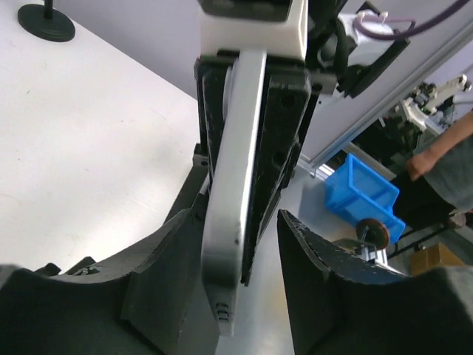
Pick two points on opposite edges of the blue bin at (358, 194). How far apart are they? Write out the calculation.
Physical span ≈ 24.2 cm
Edges: (331, 175), (404, 229)
Span in pixels = √((404 − 331)² + (229 − 175)²) = 91 px
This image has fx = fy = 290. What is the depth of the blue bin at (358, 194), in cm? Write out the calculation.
Distance = focal length × physical span ÷ span in pixels = 290 × 24.2 ÷ 91 = 77.1 cm
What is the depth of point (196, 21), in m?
0.703
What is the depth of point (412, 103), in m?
1.856
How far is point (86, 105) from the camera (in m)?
0.596
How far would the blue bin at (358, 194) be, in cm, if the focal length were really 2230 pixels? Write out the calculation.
Distance = focal length × physical span ÷ span in pixels = 2230 × 24.2 ÷ 91 = 593.0 cm
